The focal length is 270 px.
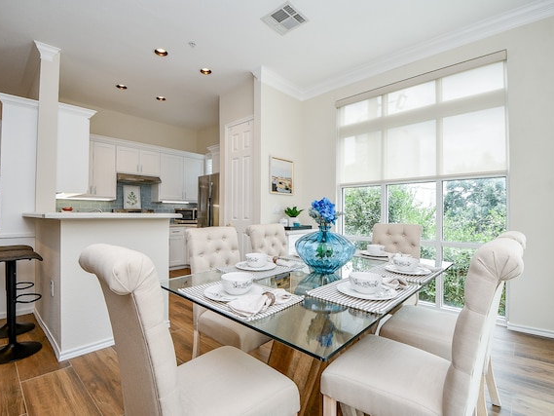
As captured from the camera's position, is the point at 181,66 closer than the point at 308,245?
No

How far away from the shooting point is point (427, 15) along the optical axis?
2679mm

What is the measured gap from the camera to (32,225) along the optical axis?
9.53 feet

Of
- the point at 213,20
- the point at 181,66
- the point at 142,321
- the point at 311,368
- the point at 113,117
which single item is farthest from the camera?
the point at 113,117

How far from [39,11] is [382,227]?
12.6 feet

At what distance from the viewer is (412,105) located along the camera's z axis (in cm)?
336

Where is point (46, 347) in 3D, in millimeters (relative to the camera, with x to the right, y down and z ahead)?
(-1888, 1137, 2144)

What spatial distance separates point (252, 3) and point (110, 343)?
10.6 feet

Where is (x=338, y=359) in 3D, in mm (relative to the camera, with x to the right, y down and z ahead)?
(254, 631, 1142)

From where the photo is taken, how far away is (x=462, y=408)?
86 cm

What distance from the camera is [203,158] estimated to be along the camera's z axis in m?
6.14

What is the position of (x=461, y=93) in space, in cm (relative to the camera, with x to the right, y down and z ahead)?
(201, -126, 303)

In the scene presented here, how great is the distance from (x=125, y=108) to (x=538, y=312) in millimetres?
6382

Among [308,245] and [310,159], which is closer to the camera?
[308,245]

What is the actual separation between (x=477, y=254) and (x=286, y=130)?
351 cm

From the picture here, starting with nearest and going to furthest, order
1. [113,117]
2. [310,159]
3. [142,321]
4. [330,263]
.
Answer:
[142,321] → [330,263] → [310,159] → [113,117]

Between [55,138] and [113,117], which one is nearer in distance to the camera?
[55,138]

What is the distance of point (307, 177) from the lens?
426 centimetres

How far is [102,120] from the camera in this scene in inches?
194

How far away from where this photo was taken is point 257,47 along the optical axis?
3.13m

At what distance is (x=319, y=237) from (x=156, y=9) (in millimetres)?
2600

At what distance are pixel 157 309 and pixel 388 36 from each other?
3485 millimetres

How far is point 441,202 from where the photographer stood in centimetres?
317
